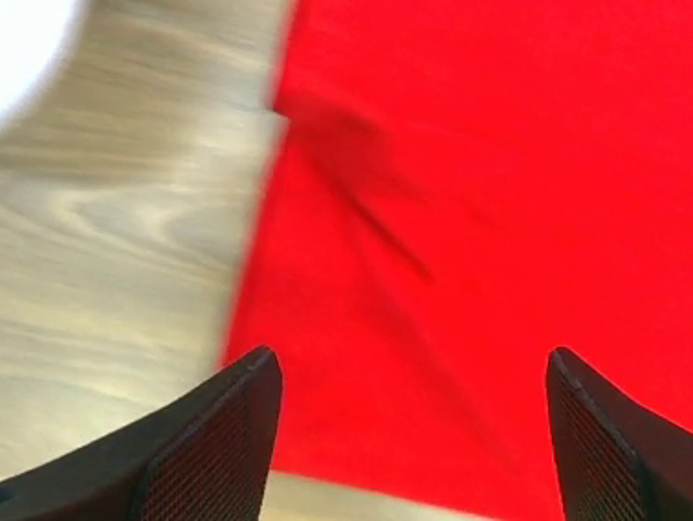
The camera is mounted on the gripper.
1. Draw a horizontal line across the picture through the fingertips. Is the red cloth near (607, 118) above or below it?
above
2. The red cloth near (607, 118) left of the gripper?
no
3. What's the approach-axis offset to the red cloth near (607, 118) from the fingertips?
12.3 centimeters
